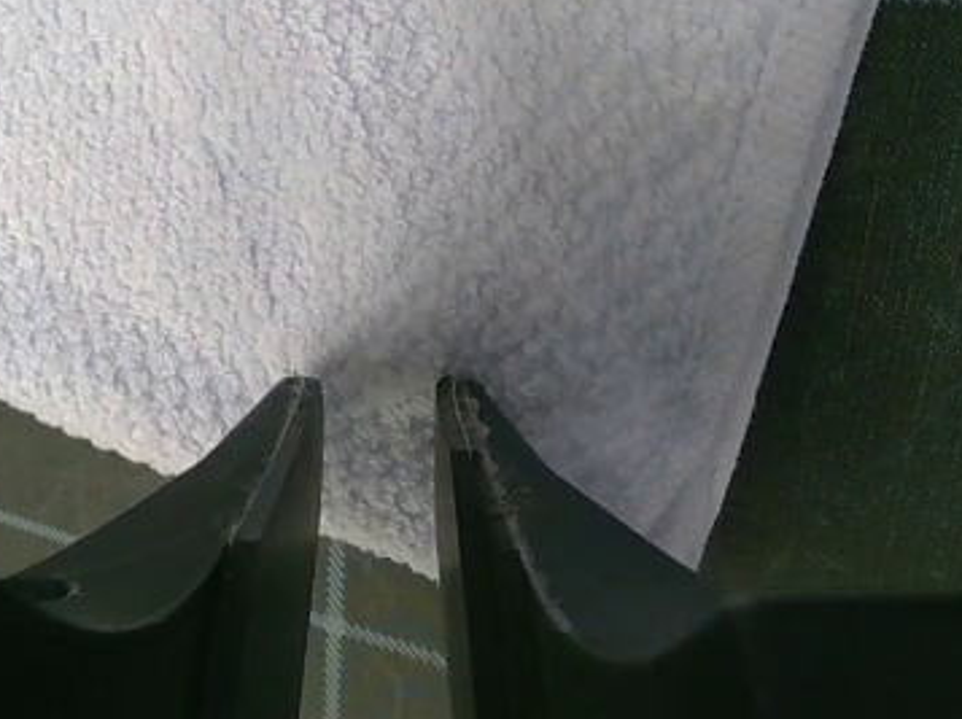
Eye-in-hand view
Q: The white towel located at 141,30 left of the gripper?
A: Yes.
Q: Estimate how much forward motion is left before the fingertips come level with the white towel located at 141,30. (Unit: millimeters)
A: 43 mm.
